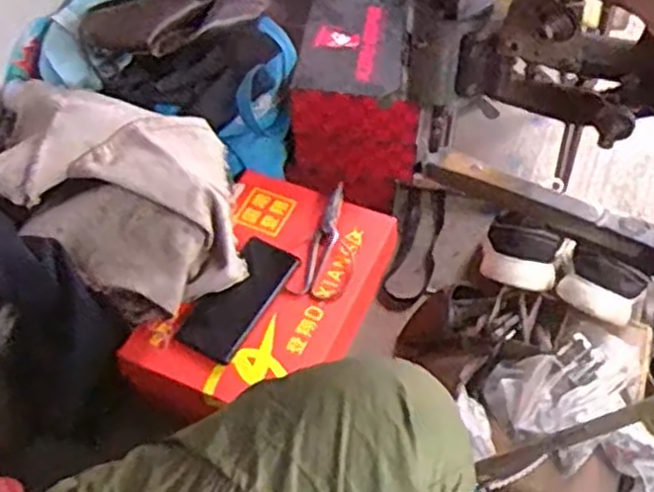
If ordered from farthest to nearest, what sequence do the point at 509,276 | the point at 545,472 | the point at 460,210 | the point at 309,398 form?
the point at 460,210
the point at 509,276
the point at 545,472
the point at 309,398

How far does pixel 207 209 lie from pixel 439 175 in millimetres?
293

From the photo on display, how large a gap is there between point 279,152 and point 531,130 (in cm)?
39.8

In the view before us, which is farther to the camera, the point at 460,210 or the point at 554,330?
the point at 460,210

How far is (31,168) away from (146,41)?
0.707 ft

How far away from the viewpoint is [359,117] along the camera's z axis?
2.955 ft

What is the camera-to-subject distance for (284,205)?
35.52 inches

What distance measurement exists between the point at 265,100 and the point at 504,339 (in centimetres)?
38.8

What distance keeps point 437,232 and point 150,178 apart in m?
0.412

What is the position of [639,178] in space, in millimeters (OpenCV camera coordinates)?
(443, -96, 1069)

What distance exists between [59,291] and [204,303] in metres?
0.151

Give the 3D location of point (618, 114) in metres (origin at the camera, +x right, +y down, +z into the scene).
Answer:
(0.171, -0.077, 0.441)

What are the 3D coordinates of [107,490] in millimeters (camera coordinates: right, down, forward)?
(-132, 147, 450)

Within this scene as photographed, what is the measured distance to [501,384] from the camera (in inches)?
31.38

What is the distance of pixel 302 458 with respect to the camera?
0.434 meters

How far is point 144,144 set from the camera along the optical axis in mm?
793

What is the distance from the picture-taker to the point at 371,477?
42.6 cm

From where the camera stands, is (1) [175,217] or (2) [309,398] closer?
(2) [309,398]

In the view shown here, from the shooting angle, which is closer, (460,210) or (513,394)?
(513,394)

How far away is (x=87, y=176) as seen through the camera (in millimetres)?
787

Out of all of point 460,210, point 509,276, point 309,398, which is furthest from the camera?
point 460,210

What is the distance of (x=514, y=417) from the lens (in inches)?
30.61

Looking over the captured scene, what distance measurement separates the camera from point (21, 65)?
3.021 feet
